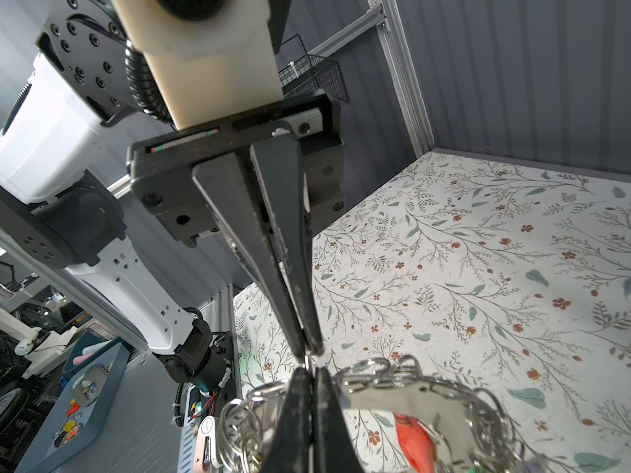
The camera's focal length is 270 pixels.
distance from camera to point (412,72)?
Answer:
0.732 meters
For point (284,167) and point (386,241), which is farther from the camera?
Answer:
point (386,241)
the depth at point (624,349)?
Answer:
0.287 meters
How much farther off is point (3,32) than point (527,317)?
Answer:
0.133 meters
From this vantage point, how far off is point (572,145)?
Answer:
0.498 meters
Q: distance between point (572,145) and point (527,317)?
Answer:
0.360 meters
